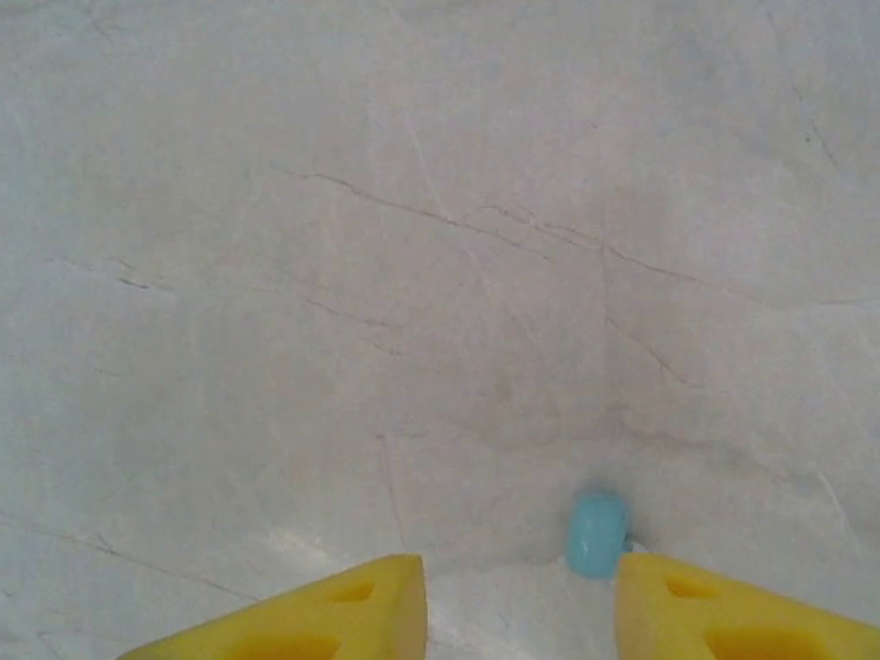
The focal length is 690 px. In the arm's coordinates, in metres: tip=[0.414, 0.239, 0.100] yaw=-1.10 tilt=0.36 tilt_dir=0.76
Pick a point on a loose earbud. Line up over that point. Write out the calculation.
Loose earbud: at (599, 532)
Where the gripper would land: (551, 428)
Error right in the image ≈ 0.012 m
Error up in the image ≈ -0.024 m
Image right, in the arm's axes = (cos(yaw), sin(yaw)) = (cos(-1.10), sin(-1.10)) = (0.454, -0.891)
Image up, in the arm's axes = (-sin(yaw), cos(yaw)) = (0.891, 0.454)
Move = error right × image right + error up × image up = 0.012 × (0.454, -0.891) + (-0.024) × (0.891, 0.454) = (-0.016, -0.022) m
Target = tip + move = (0.414, 0.239) + (-0.016, -0.022) = (0.398, 0.217) m
Distance to move = √((-0.016)² + (-0.022)²) = 0.027 m
Lined up to begin with (within 0.02 m)? 0.027 ≥ 0.02, so no
